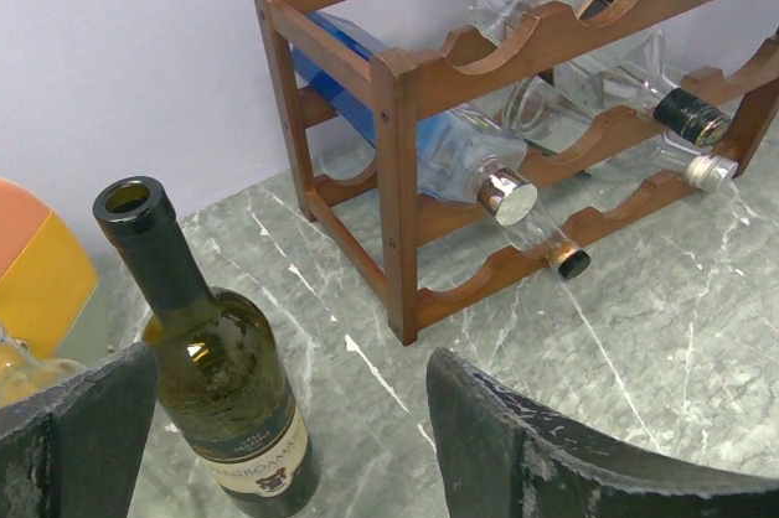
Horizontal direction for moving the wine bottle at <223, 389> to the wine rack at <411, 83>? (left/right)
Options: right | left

right

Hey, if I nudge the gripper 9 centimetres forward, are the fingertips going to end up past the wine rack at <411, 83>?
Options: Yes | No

No

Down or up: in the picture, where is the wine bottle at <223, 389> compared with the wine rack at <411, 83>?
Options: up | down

down

